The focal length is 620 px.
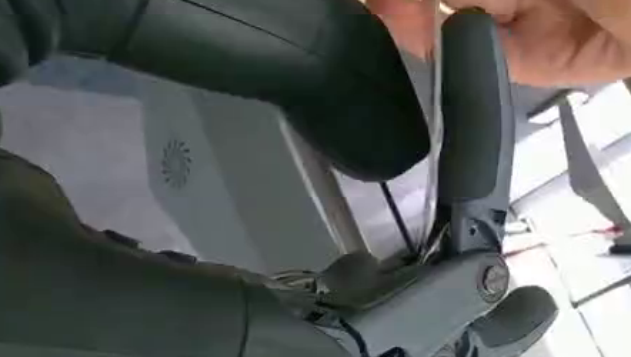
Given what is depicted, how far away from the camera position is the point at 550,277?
5.670 m

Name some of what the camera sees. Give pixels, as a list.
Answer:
- thin clear card (428, 23)

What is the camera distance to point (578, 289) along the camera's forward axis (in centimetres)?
563.6

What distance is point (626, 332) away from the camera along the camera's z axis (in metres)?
5.302

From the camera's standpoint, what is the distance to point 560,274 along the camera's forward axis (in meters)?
5.744

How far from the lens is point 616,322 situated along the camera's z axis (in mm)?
5372
